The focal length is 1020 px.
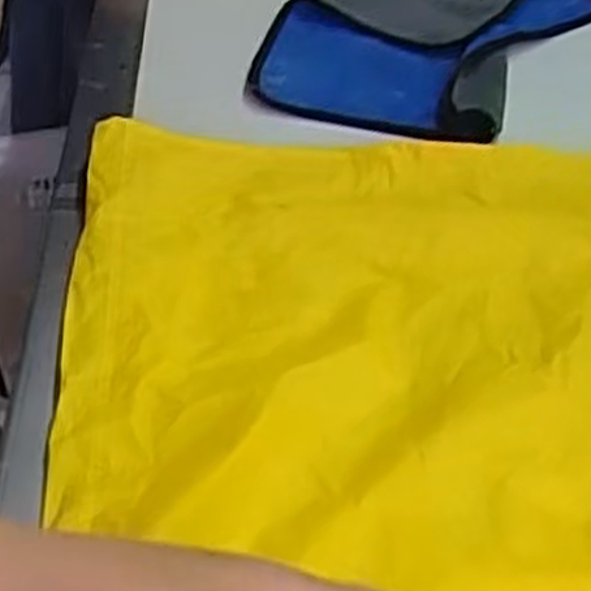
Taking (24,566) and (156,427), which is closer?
(24,566)

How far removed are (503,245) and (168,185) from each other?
26.0 cm

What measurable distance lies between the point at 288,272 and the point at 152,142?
0.179m

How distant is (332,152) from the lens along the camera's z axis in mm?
852

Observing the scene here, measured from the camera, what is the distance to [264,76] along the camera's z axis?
93.6 centimetres

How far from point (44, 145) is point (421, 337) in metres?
1.119

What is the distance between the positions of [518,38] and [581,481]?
584 millimetres

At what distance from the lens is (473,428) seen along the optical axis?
24.18 inches

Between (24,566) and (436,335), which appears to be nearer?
(24,566)

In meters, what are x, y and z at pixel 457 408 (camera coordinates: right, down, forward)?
(0.100, 0.069, 0.628)

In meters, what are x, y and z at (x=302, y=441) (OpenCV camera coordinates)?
(0.004, 0.085, 0.591)

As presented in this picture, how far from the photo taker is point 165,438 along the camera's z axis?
59.0 centimetres

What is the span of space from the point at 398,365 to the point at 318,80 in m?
0.384

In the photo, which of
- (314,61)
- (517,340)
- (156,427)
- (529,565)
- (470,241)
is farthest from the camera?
(314,61)

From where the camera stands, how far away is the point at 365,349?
0.662m

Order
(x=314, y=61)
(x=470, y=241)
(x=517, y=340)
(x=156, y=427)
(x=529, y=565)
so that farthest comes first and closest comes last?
(x=314, y=61), (x=470, y=241), (x=517, y=340), (x=156, y=427), (x=529, y=565)

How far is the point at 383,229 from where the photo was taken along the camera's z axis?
0.780 m

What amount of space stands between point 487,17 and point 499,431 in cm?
57.1

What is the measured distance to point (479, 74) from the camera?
3.158ft

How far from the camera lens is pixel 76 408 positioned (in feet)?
1.992

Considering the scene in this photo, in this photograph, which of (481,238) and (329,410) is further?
(481,238)

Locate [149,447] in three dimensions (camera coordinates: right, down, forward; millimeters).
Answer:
(-85, 88, 585)

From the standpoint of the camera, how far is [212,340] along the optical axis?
2.210ft
